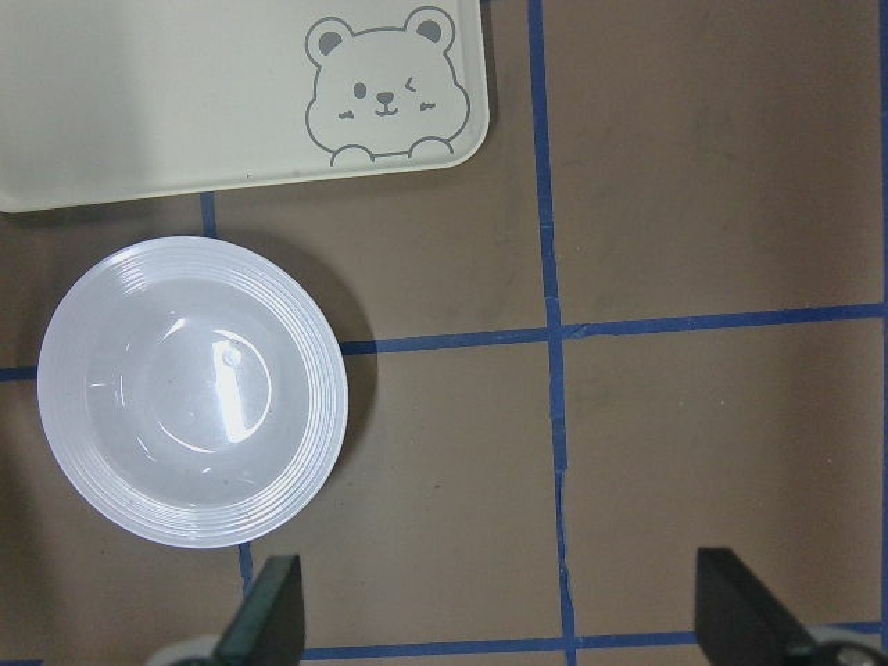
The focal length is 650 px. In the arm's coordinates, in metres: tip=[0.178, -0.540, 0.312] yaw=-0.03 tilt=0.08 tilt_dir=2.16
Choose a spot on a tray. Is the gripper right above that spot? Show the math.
Tray: pixel (133, 100)
Where the gripper would land: (485, 392)
Gap right in the picture ~ -0.246 m
Gap up in the picture ~ 0.217 m
Picture right, in the arm's axes = (cos(yaw), sin(yaw)) = (cos(-0.03), sin(-0.03)) = (1.000, -0.030)
Picture up, in the arm's axes = (-sin(yaw), cos(yaw)) = (0.030, 1.000)
Move = gap right * picture right + gap up * picture up = -0.246 * (1.000, -0.030) + 0.217 * (0.030, 1.000) = (-0.239, 0.224) m
New position = tip + move = (0.178, -0.540) + (-0.239, 0.224) = (-0.061, -0.316) m
Distance to move = sqrt((-0.239)**2 + 0.224**2) = 0.328 m
Lined up (within 0.02 m)? 0.328 >= 0.02, so no
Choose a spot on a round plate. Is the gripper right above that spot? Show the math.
Round plate: pixel (192, 391)
Where the gripper would land: (485, 392)
Gap right in the picture ~ -0.218 m
Gap up in the picture ~ 0.004 m
Picture right, in the arm's axes = (cos(yaw), sin(yaw)) = (cos(-0.03), sin(-0.03)) = (1.000, -0.030)
Picture up, in the arm's axes = (-sin(yaw), cos(yaw)) = (0.030, 1.000)
Move = gap right * picture right + gap up * picture up = -0.218 * (1.000, -0.030) + 0.004 * (0.030, 1.000) = (-0.218, 0.011) m
New position = tip + move = (0.178, -0.540) + (-0.218, 0.011) = (-0.040, -0.529) m
Distance to move = sqrt((-0.218)**2 + 0.011**2) = 0.218 m
Lined up (within 0.02 m)? 0.218 >= 0.02, so no
